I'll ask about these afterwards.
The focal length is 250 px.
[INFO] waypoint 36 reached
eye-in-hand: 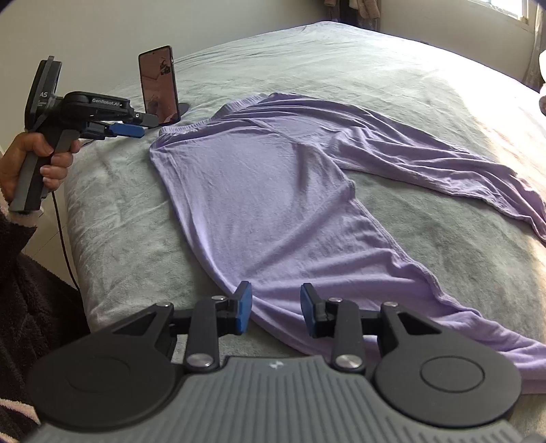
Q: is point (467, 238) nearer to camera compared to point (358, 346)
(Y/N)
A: N
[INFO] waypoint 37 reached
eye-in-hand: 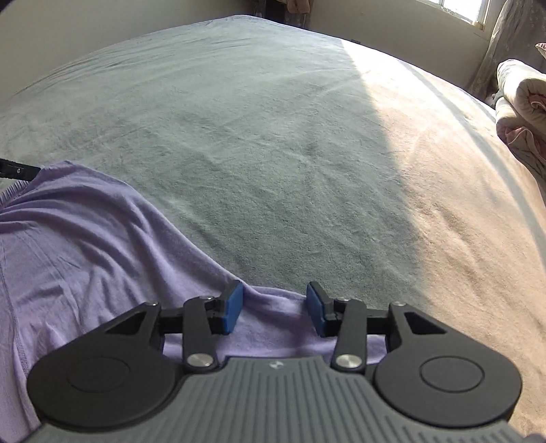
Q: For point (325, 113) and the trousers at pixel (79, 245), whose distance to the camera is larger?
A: Point (325, 113)
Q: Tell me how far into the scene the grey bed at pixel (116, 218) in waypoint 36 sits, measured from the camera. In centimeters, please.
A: 27.4cm
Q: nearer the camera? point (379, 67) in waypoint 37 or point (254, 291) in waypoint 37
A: Point (254, 291) in waypoint 37
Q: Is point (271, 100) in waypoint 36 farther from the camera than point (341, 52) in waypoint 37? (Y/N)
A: N
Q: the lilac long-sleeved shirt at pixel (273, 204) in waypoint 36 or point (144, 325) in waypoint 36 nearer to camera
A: Point (144, 325) in waypoint 36
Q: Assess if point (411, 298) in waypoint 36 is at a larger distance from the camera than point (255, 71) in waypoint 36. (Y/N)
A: N
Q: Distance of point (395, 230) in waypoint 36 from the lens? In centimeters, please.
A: 22.0cm
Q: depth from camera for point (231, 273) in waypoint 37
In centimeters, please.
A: 16.3cm
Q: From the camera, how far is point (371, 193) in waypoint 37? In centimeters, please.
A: 23.2cm
